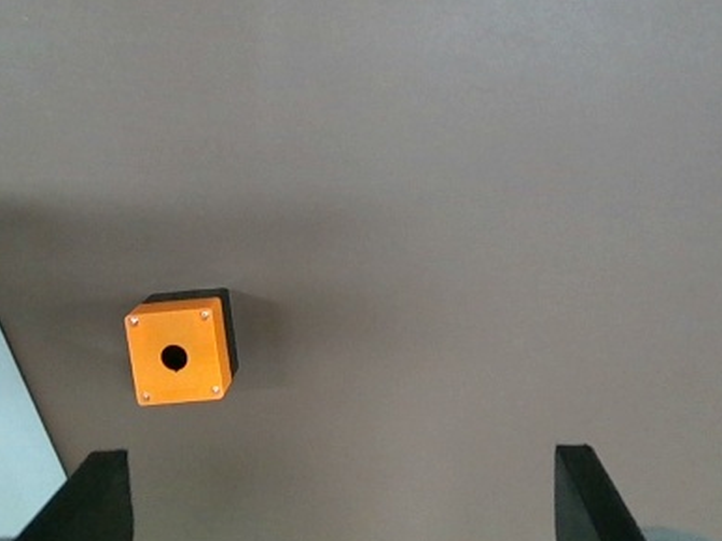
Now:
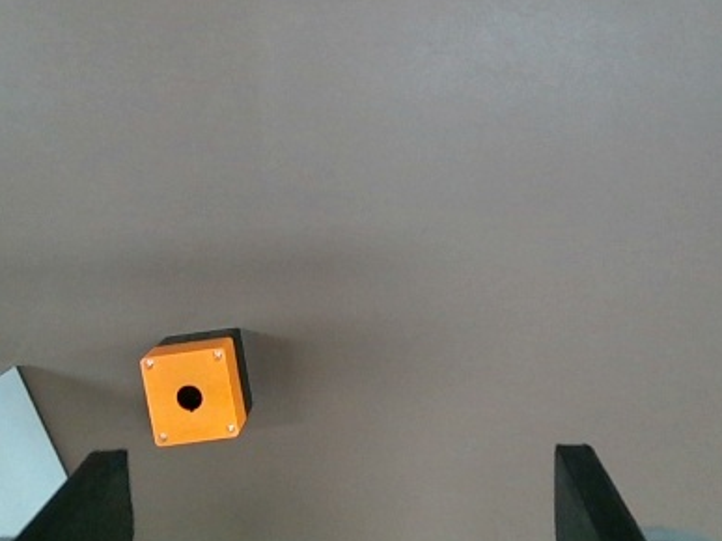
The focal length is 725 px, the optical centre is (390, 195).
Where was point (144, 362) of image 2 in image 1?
[129, 319]
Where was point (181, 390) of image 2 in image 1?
[166, 350]
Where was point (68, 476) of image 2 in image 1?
[47, 431]
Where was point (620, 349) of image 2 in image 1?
[615, 326]
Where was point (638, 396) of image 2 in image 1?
[631, 374]
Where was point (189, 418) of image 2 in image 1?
[173, 378]
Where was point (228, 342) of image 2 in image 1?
[216, 302]
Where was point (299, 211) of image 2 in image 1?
[294, 171]
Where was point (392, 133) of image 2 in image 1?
[394, 94]
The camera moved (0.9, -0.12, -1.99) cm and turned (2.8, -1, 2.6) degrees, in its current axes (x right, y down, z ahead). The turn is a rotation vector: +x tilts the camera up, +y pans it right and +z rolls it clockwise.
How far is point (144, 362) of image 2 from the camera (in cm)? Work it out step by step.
Match in image 1: (129, 319)
Lens distortion: small
Without the rotation = (129, 319) rotated by (-2.8, 1, -2.6) degrees = (147, 366)
Disparity in y = 366 − 362 = 4 px, too small to triangulate
Depth ≈ 59.6 cm
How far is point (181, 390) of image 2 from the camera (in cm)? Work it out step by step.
Match in image 1: (166, 350)
Lens distortion: small
Without the rotation = (166, 350) rotated by (-2.8, 1, -2.6) degrees = (185, 396)
Disparity in y = 396 − 390 = 6 px, too small to triangulate
Depth ≈ 60.1 cm
